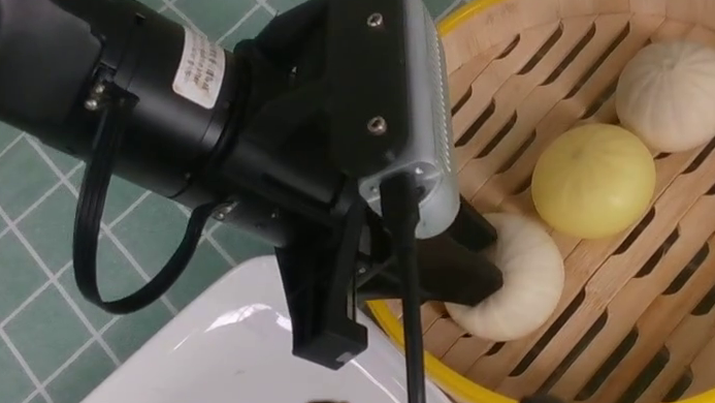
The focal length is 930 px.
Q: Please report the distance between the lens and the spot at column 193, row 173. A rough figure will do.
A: 30 cm
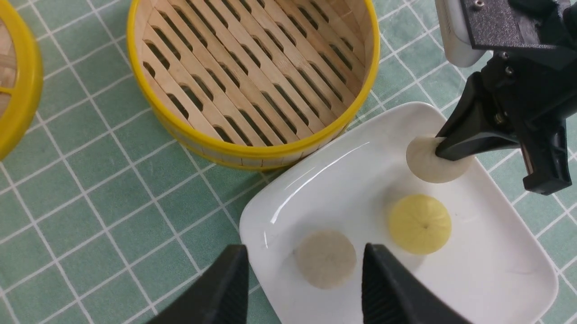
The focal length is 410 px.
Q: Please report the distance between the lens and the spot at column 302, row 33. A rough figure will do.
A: 41 cm
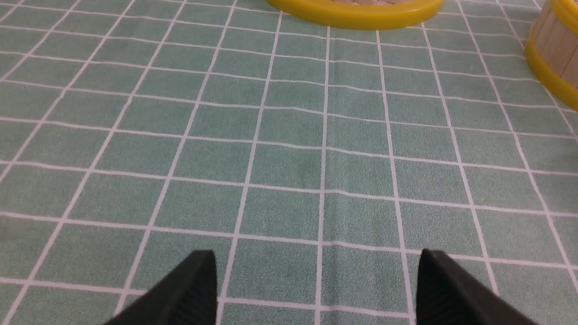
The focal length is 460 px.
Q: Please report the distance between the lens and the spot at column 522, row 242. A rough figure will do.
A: 27 cm
